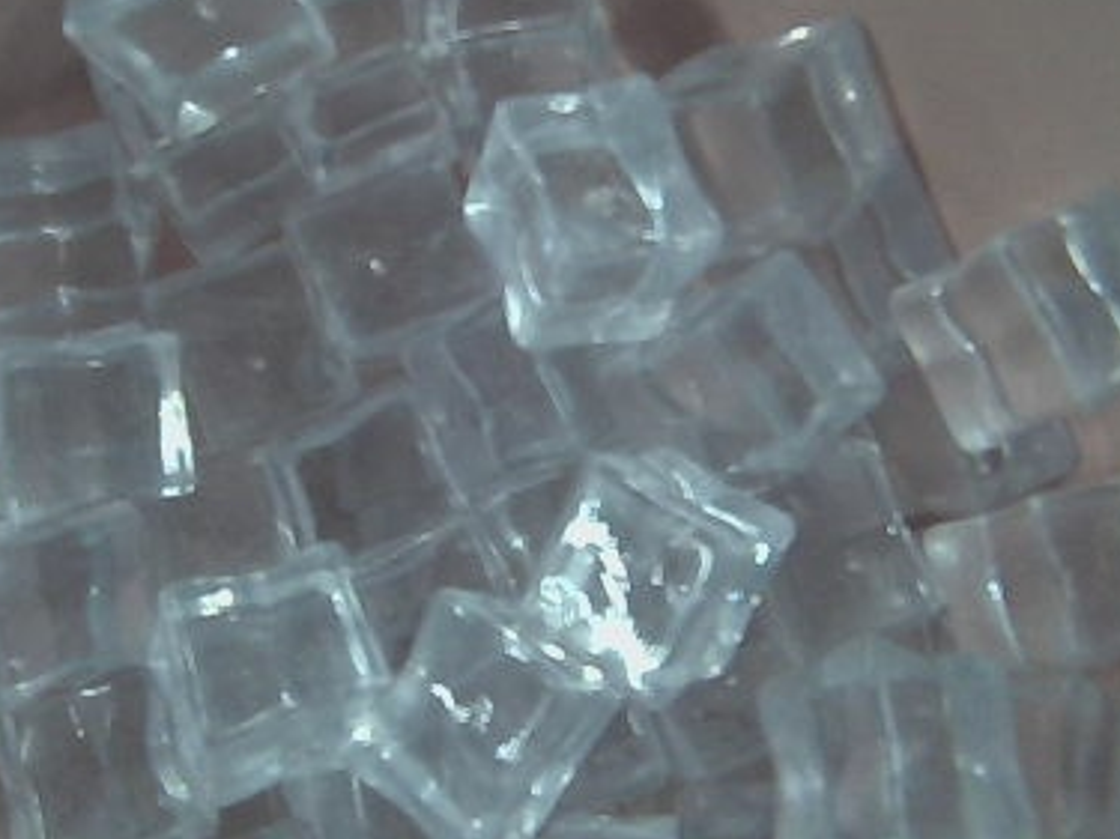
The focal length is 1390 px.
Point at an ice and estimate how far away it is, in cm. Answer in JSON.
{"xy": [1064, 314], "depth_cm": 15.0}
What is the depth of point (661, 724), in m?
0.160
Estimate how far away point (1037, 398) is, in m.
0.154
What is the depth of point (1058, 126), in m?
0.148
